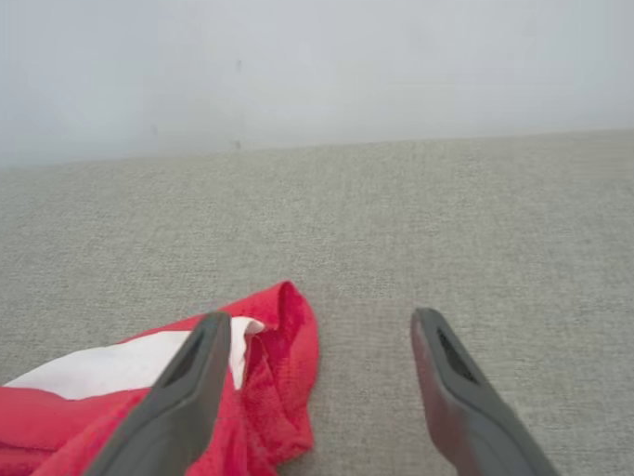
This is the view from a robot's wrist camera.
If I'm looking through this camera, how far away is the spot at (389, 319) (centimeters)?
21.0
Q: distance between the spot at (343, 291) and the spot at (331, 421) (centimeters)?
7.0
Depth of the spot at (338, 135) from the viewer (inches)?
20.6
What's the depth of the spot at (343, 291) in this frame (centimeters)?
22.7
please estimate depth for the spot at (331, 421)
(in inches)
7.0
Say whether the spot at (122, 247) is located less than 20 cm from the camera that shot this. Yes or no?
no
